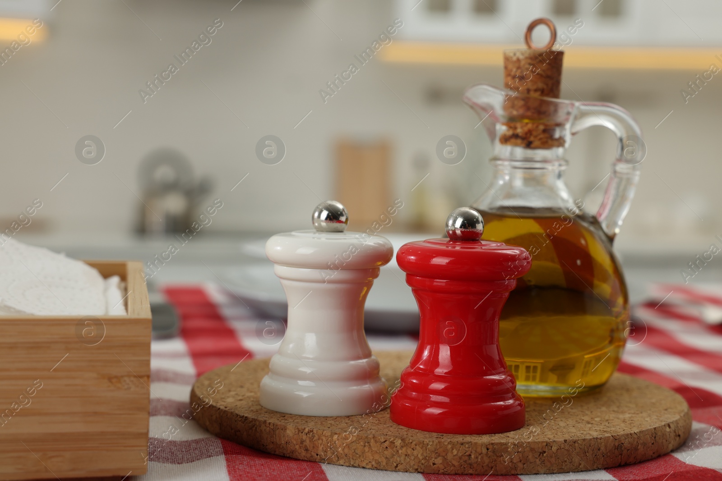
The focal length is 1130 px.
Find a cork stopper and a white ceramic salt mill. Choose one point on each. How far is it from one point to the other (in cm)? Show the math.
Cork stopper: pixel (533, 84), depth ≈ 49.2 cm
White ceramic salt mill: pixel (325, 318), depth ≈ 45.9 cm
Offset across the image ≈ 13.5 cm
Depth offset = 49.2 - 45.9 = 3.3 cm
Straight-line distance = √(offset across the image² + depth offset²) = √(13.5² + 3.3²) = 13.9 cm
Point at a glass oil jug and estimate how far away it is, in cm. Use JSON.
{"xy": [557, 239], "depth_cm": 48.9}
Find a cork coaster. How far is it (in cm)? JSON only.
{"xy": [404, 449], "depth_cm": 41.9}
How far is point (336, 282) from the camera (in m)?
0.453
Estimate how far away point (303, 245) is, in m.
0.448
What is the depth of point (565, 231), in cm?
49.2
